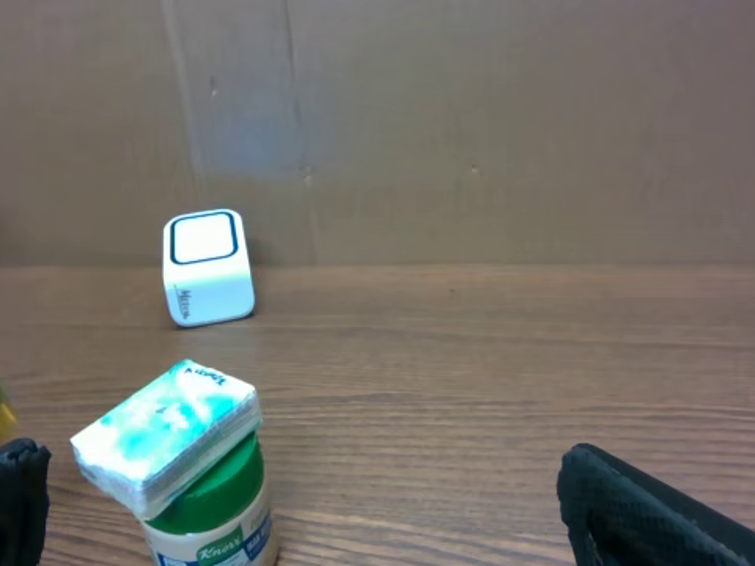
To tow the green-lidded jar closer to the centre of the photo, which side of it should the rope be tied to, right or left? right
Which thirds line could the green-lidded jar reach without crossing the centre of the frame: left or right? left
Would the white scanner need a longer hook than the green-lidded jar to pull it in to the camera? yes
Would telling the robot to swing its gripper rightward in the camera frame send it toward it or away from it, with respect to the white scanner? away from it
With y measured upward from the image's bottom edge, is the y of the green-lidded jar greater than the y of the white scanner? no
